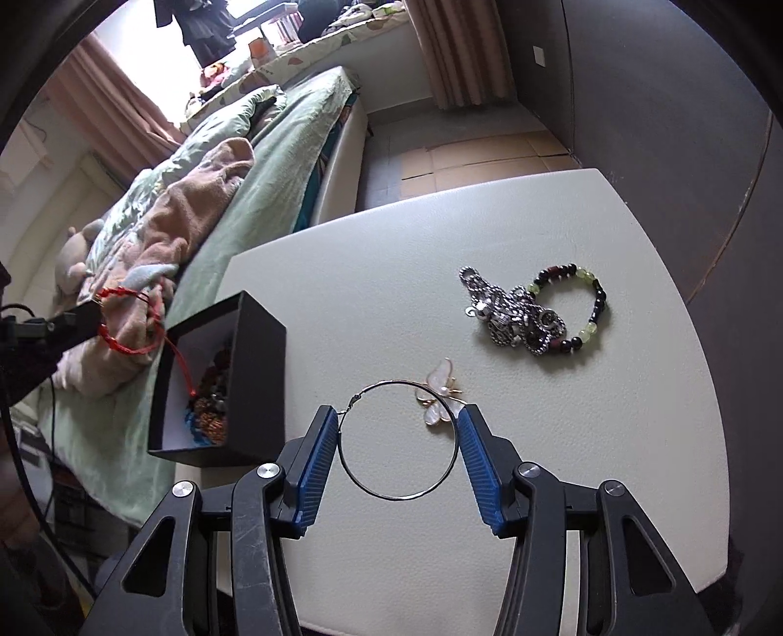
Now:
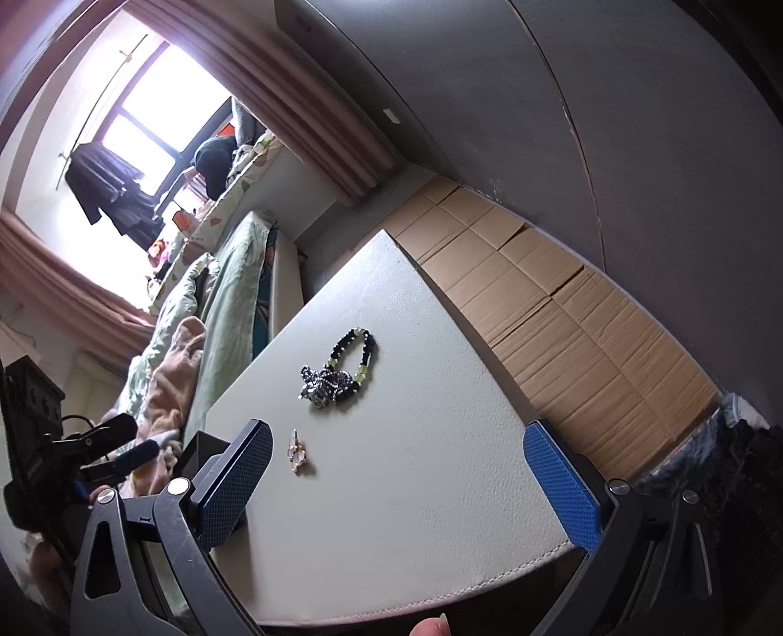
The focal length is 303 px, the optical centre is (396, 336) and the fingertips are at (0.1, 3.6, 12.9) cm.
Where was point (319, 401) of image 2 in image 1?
[508, 336]
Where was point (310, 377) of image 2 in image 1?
[485, 292]
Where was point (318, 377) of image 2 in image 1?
[511, 301]
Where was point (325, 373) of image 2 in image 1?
[524, 300]
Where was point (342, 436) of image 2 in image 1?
[547, 407]
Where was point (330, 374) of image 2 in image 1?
[534, 306]
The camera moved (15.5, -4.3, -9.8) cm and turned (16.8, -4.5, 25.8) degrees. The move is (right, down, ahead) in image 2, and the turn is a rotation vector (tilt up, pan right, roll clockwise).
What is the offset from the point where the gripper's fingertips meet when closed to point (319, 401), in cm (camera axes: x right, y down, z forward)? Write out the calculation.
Same point in image 1: (508, 336)
Lens distortion: small
Corrected for the turn = (508, 336) rotated by (-16.8, 4.5, -25.8) degrees = (546, 368)
Disparity in x = 546 − 319 = 227 px
Pixels from centre = 546 − 396 = 150 px
Depth = (focal length × move right − pixels from centre × move ahead) ÷ disparity = (303 × 15.5 − 150 × (-9.8)) ÷ 227 = (4696.5 − (-1470)) ÷ 227 = 6166.5 ÷ 227 = 27.2 cm
Right of the camera ≈ -7.2 cm
Down from the camera ≈ 6.0 cm
Offset = (right, down, depth) − fingertips = (-7.2, 6.0, 27.2) − (0.1, 3.6, 12.9) = (-7.3, 2.4, 14.3) cm
Between the fingers? no
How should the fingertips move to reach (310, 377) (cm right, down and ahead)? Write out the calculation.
Same point in image 1: (485, 292)
Lens distortion: small
Corrected for the turn = (485, 292) rotated by (-16.8, 4.5, -25.8) degrees = (500, 338)
Disparity in x = 500 − 310 = 190 px
Pixels from centre = 500 − 396 = 104 px
Depth = (focal length × move right − pixels from centre × move ahead) ÷ disparity = (303 × 15.5 − 104 × (-9.8)) ÷ 190 = (4696.5 − (-1019.2)) ÷ 190 = 5715.7 ÷ 190 = 30.1 cm
Right of the camera ≈ -8.8 cm
Down from the camera ≈ 4.2 cm
Offset = (right, down, depth) − fingertips = (-8.8, 4.2, 30.1) − (0.1, 3.6, 12.9) = (-8.9, 0.6, 17.2) cm
Between the fingers? no
